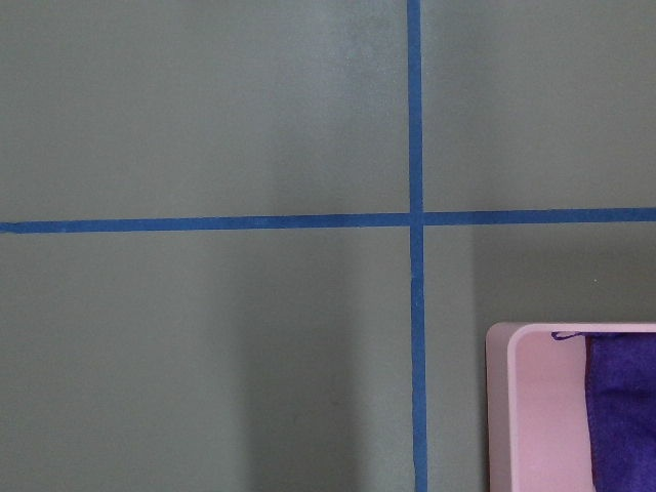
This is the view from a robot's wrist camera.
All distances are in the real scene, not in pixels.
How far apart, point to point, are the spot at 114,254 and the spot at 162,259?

~4.2 cm

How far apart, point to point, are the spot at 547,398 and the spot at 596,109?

~21.5 cm

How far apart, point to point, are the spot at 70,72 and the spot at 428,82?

~30.1 cm

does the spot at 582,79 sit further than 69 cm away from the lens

no

